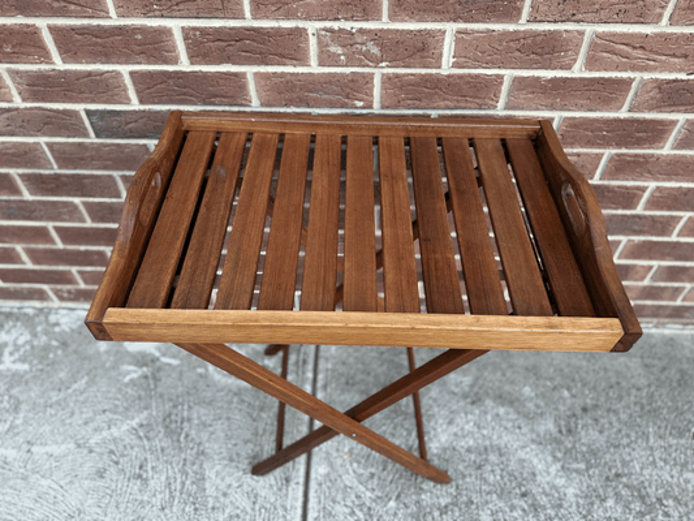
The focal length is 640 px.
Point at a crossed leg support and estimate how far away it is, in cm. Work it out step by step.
Pixel: (332, 414)
Edge pixels: (176, 344), (447, 474)
Size in the image = sqrt((447 - 176)**2 + (474 - 344)**2) = 301 px
Actual size ~ 45.7 cm
Distance = focal length * actual size / size in the image = 640 * 45.7 / 301 = 97.2 cm
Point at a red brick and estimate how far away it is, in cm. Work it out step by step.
Pixel: (568, 94)
Edge pixels: (509, 94), (628, 93)
Size in the image = sqrt((628 - 509)**2 + (94 - 93)**2) = 119 px
Actual size ~ 20.7 cm
Distance = focal length * actual size / size in the image = 640 * 20.7 / 119 = 111.3 cm
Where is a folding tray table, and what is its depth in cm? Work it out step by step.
Pixel: (360, 253)
Edge pixels: (113, 249), (610, 257)
Size in the image = sqrt((610 - 113)**2 + (257 - 249)**2) = 497 px
Actual size ~ 71.3 cm
Distance = focal length * actual size / size in the image = 640 * 71.3 / 497 = 91.8 cm
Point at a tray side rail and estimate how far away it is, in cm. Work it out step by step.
Pixel: (587, 236)
Edge pixels: (541, 121), (632, 345)
Size in the image = sqrt((632 - 541)**2 + (345 - 121)**2) = 242 px
Actual size ~ 33.5 cm
Distance = focal length * actual size / size in the image = 640 * 33.5 / 242 = 88.6 cm
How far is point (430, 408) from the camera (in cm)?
138.8
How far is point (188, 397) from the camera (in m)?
1.39
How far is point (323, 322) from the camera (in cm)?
80.6
